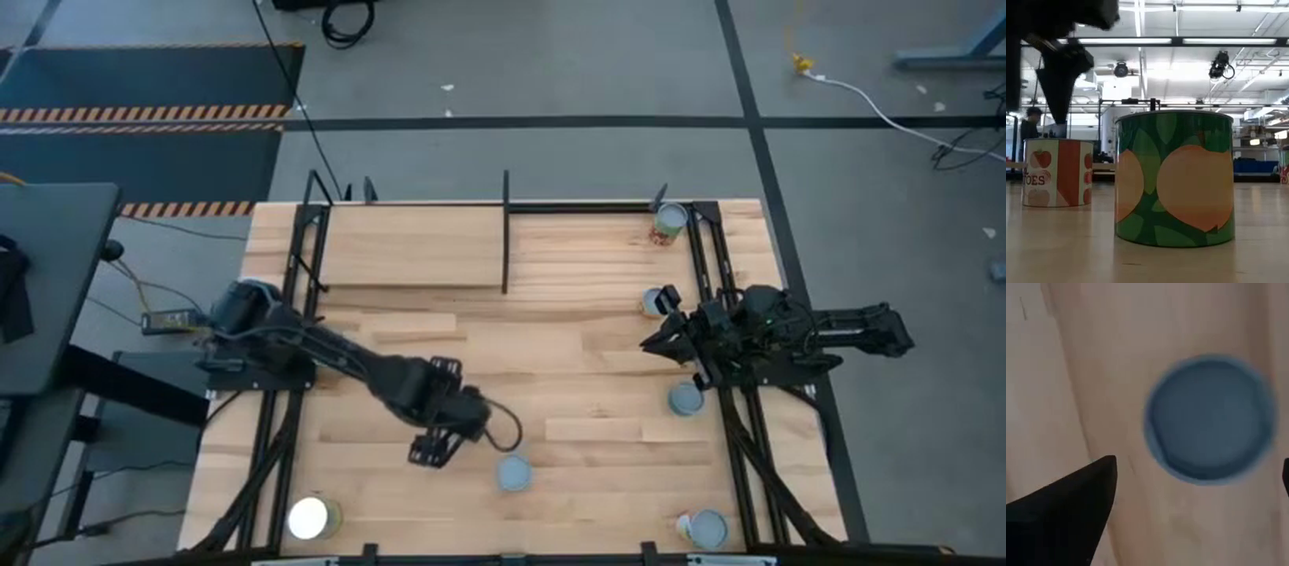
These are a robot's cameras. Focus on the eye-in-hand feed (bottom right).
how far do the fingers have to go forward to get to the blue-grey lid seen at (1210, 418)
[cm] 7.6 centimeters
